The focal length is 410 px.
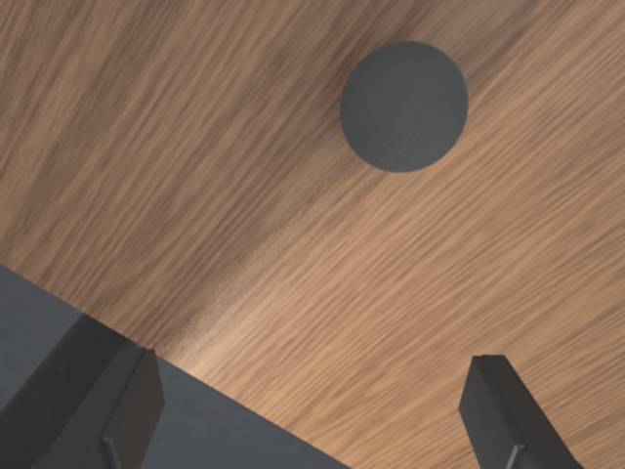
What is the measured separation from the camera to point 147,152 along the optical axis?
227 mm

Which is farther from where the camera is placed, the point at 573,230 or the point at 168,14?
the point at 573,230

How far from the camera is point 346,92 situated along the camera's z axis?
17.5cm

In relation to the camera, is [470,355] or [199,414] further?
[199,414]

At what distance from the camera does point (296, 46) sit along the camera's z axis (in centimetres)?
20.1

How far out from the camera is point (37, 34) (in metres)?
0.201

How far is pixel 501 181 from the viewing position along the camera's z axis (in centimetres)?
23.0

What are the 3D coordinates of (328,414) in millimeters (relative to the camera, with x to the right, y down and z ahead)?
(13, 142, 322)

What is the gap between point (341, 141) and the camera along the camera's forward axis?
0.727ft

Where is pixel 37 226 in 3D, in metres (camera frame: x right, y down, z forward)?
(-0.168, -0.005, 0.250)

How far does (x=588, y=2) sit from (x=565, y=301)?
173 millimetres

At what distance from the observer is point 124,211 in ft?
0.802

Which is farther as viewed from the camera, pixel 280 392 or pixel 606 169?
pixel 280 392

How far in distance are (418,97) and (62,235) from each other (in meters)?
0.224

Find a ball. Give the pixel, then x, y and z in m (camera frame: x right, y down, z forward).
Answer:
(403,106), at (0.035, -0.049, 0.159)

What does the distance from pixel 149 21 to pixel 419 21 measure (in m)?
0.129

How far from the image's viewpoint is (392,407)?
12.45 inches

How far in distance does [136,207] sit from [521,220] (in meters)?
0.228
